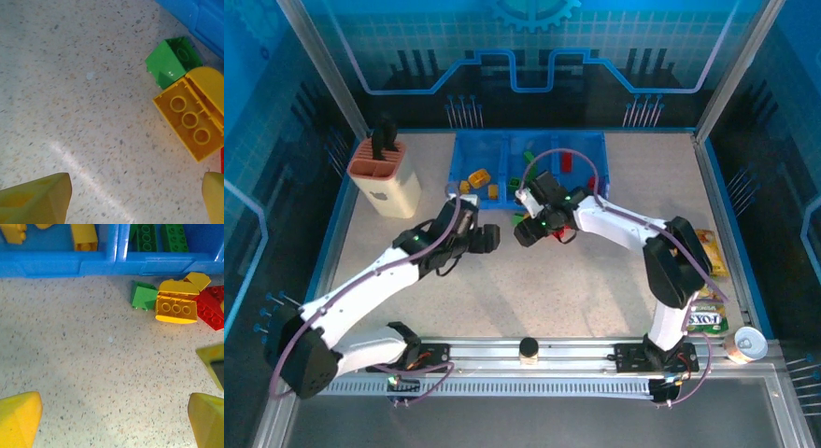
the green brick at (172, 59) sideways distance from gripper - 2.9cm right
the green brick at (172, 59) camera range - 14.3cm
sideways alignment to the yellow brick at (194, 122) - 4.8cm right
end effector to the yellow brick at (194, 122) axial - 6.2cm
